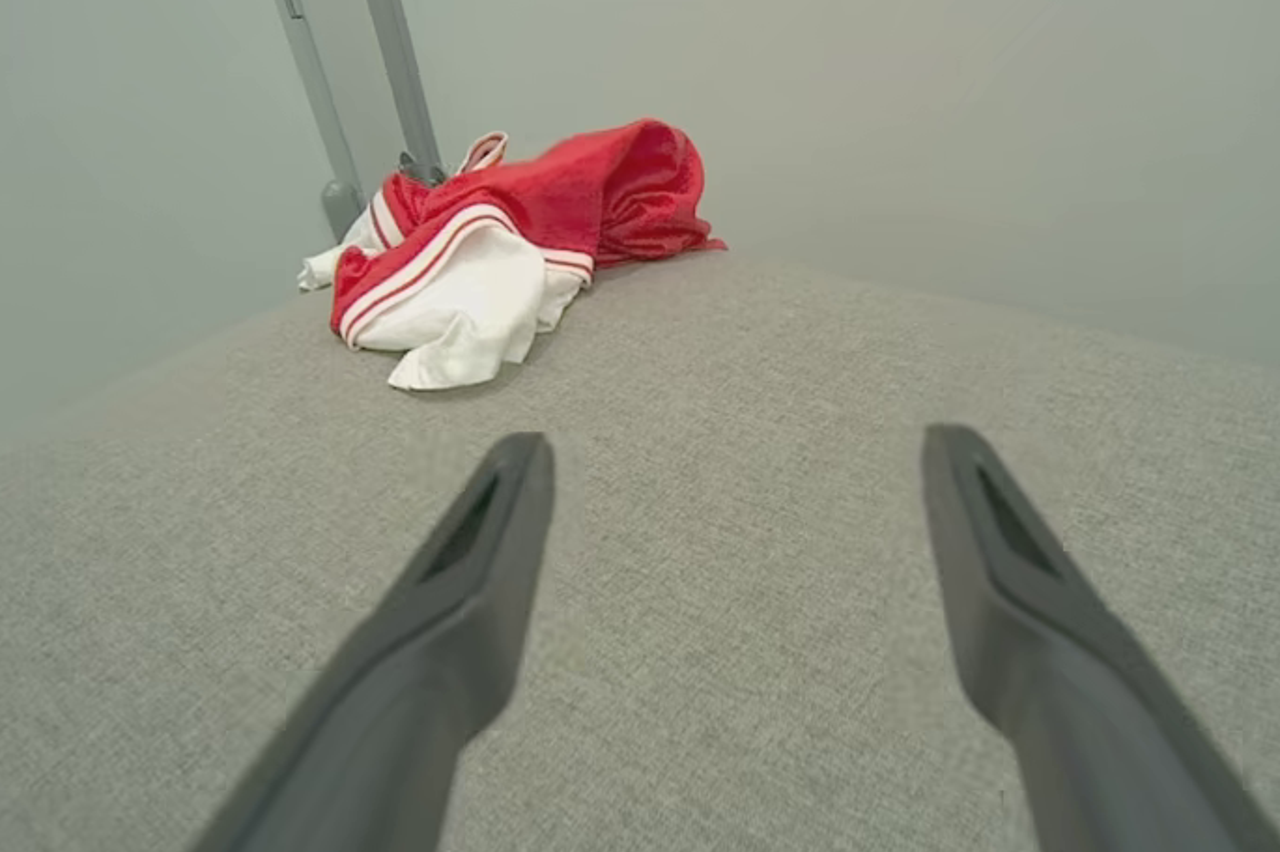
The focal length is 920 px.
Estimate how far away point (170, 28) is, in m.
0.894
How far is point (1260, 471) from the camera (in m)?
0.291
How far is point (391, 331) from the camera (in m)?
0.420
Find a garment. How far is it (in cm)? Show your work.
Pixel: (527, 219)
Edge pixels: (341, 338), (681, 132)
Apparent size = sqrt((681 - 341)^2 + (338 - 132)^2) = 398 px
True size ≈ 20.8 cm
Depth = focal length * true size / apparent size = 920 * 20.8 / 398 = 48.1 cm
